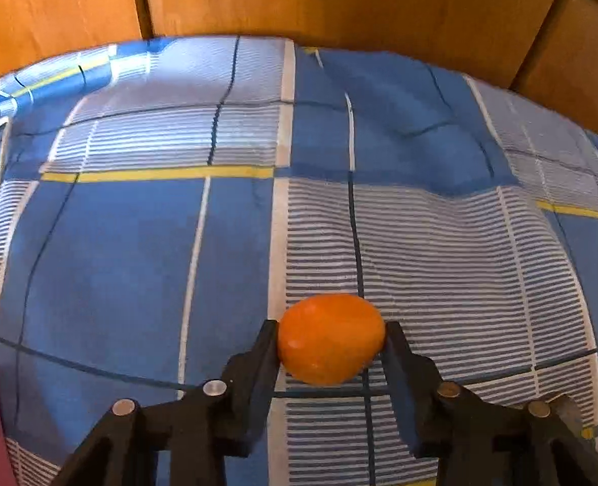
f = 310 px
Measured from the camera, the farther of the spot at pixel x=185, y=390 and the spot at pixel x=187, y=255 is the spot at pixel x=187, y=255.
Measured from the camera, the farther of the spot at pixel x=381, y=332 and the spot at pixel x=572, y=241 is the spot at pixel x=572, y=241.
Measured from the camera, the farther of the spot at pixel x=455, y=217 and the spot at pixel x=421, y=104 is the spot at pixel x=421, y=104.
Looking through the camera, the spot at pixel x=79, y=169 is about 0.16 metres away.
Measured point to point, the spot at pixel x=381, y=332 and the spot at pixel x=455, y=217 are 0.09 metres apart.
